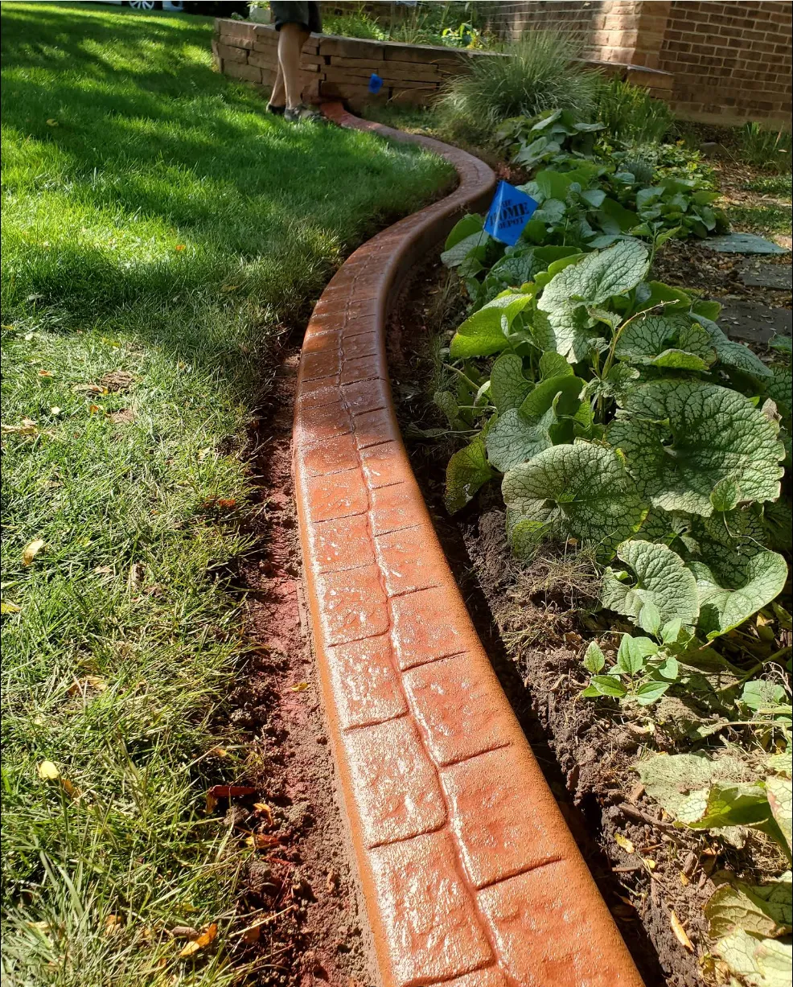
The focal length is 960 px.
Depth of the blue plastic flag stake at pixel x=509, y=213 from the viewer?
156.9 centimeters
